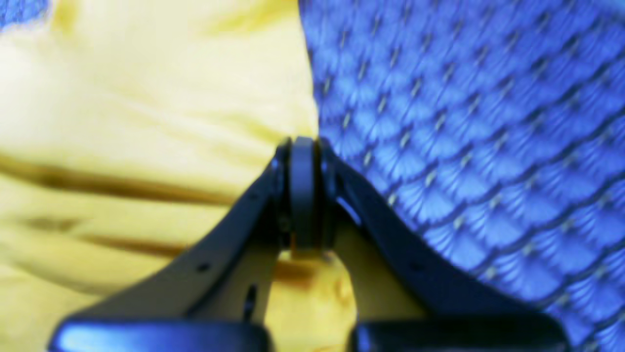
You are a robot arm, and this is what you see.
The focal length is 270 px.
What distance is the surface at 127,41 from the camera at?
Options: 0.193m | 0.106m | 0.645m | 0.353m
0.193m
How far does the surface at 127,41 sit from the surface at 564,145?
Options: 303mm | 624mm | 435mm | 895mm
303mm
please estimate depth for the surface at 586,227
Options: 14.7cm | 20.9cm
14.7cm
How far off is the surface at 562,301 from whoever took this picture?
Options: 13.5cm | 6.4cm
13.5cm
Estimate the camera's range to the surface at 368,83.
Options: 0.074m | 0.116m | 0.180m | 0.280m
0.180m
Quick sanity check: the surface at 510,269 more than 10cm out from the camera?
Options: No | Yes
Yes
